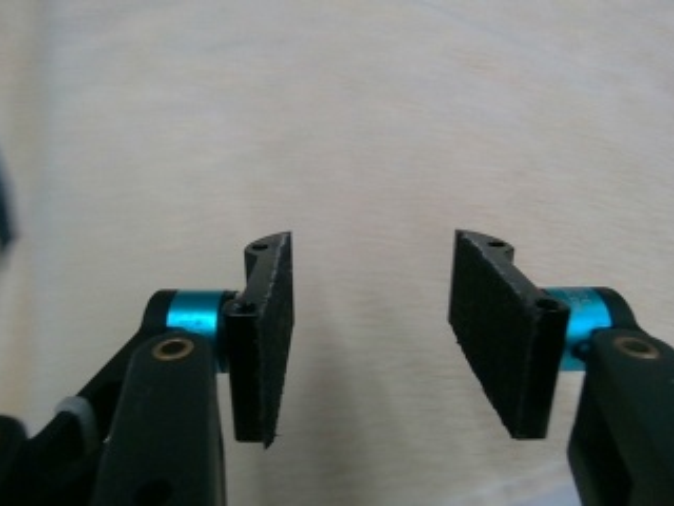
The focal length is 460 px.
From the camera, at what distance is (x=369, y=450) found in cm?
12.0

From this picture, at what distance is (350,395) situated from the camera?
128 mm

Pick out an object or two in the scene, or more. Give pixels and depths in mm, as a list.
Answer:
- towel [407, 117]: 192 mm

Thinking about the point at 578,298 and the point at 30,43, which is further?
the point at 30,43

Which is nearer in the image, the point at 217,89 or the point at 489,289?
the point at 489,289

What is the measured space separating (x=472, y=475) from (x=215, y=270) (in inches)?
3.75

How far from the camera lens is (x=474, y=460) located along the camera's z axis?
0.12 metres

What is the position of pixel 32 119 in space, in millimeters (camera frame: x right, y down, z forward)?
(-126, -55, 185)

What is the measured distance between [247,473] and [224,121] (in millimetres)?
134

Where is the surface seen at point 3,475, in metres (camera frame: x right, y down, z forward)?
(-0.037, 0.024, 0.049)

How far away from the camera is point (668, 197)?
17.1 cm

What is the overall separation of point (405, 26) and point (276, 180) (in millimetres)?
119

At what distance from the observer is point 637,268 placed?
0.15m

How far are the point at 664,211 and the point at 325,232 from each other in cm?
12.3

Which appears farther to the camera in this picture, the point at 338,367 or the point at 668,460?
the point at 338,367

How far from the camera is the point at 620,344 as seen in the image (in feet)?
0.23

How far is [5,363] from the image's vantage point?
0.13 metres

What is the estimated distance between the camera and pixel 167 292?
8.3 centimetres
